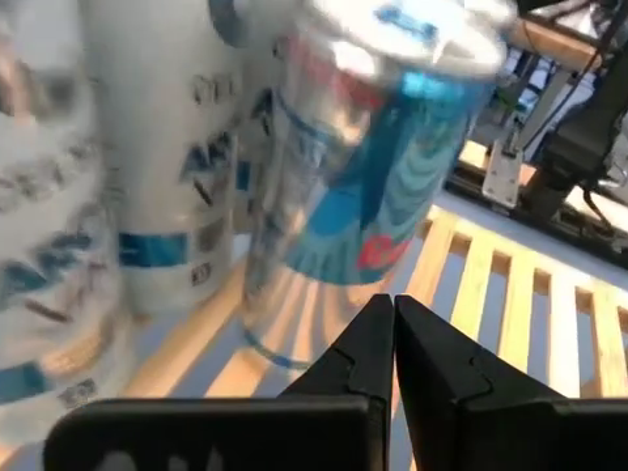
- What's the depth of point (189, 66) in this frame?
- ~4.6 inches
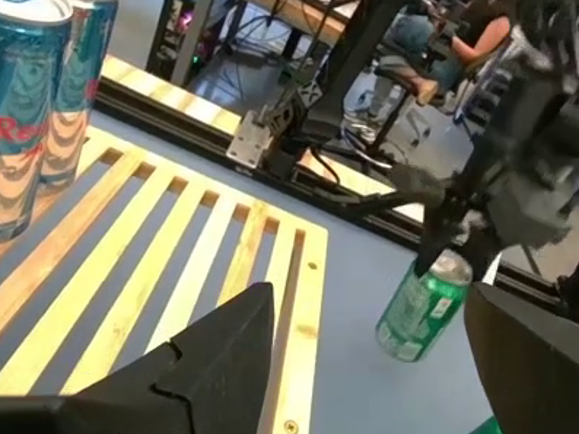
- What's the depth of the can at pixel (423, 321) in this frame?
- ~18.7 inches
